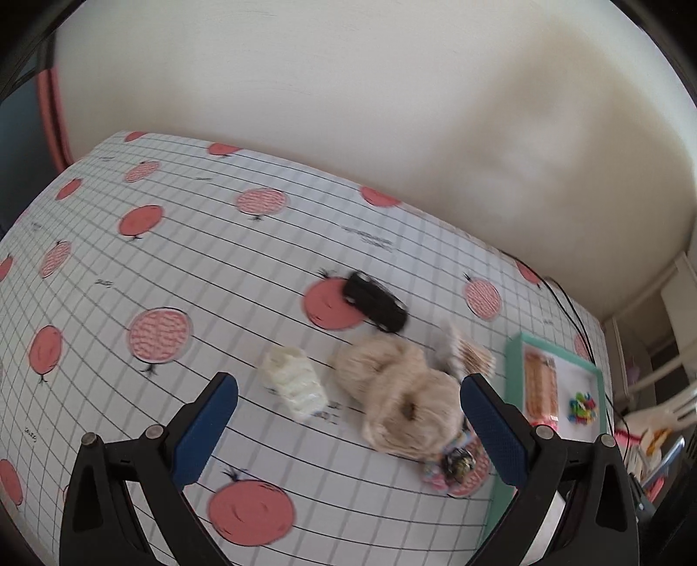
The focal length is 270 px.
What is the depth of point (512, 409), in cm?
7.4
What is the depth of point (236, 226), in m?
0.292
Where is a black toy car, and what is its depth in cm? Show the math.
Pixel: (375, 303)
Edge pixels: (345, 277), (405, 327)
Span in pixels = √((405 − 345)² + (327 − 277)²) = 78 px
Physical span ≈ 7.5 cm
Distance from the camera = focal length × physical span / span in pixels = 270 × 7.5 / 78 = 26.0 cm
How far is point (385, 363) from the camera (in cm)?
21.7
